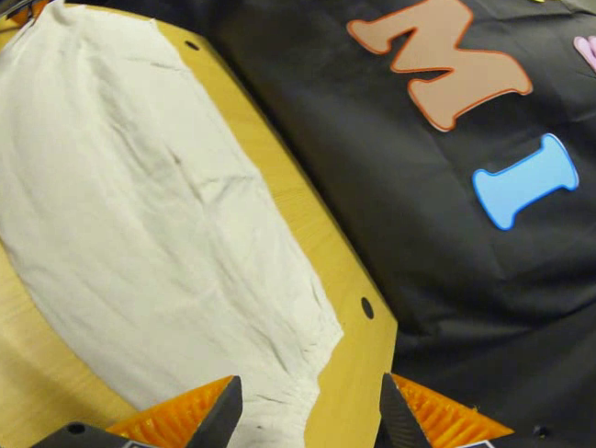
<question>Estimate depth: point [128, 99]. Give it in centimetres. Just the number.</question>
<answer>30.6</answer>
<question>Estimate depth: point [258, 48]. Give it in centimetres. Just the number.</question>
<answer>62.0</answer>
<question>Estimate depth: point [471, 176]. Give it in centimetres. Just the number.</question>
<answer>55.3</answer>
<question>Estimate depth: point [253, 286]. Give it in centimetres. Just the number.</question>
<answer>33.0</answer>
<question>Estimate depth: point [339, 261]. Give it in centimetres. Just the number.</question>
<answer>61.3</answer>
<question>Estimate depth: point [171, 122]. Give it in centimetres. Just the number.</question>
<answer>36.3</answer>
